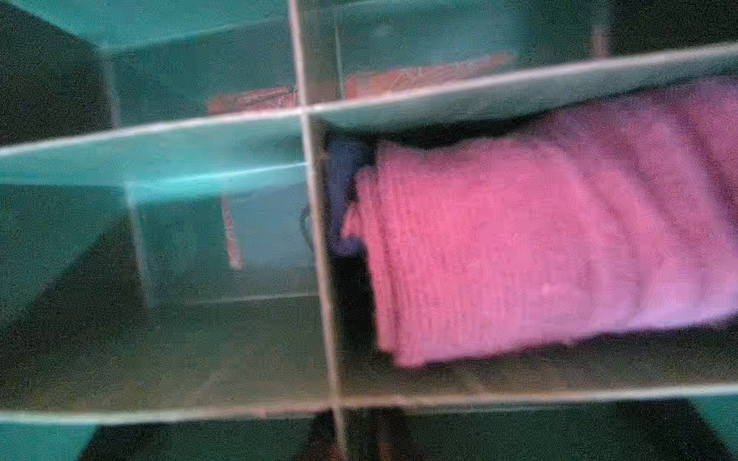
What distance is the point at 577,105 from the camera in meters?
0.08

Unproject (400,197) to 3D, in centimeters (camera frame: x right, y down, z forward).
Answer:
(1.0, -0.6, 6.8)

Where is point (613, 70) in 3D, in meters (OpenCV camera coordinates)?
(0.056, -0.032, 0.057)

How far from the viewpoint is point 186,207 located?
14.4 cm

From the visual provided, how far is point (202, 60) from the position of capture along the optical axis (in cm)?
13.1

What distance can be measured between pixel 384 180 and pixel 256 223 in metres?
0.10

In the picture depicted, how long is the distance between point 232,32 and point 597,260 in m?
0.17

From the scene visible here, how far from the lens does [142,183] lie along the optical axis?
144 millimetres

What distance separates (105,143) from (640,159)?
0.462 ft

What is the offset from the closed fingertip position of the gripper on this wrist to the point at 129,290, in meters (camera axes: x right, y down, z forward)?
(-0.129, -0.015, 0.051)

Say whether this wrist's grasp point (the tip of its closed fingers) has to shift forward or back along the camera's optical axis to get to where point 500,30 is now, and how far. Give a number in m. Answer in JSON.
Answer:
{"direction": "forward", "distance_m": 0.021}

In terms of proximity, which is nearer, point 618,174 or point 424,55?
point 618,174

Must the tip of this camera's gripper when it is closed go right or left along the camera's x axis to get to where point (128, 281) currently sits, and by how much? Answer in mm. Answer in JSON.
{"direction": "left", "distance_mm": 129}

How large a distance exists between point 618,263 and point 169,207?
18.8 centimetres

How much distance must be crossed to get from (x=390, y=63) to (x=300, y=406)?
13.0 cm

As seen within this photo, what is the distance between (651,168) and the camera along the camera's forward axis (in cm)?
6.5

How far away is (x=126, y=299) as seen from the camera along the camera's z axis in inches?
5.63

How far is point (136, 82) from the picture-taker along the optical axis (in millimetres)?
135

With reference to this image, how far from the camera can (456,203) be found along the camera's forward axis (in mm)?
66

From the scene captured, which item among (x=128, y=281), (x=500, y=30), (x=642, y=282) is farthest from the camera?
(x=128, y=281)

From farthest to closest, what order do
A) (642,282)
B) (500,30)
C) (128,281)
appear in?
(128,281) > (500,30) > (642,282)

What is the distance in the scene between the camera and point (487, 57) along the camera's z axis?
0.385ft

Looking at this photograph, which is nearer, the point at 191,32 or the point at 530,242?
the point at 530,242

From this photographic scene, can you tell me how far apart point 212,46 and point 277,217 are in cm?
8.6

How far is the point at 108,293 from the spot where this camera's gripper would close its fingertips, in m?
0.14

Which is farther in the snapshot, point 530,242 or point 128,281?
point 128,281

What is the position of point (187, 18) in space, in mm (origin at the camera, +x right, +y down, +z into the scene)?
(-84, -93, 125)
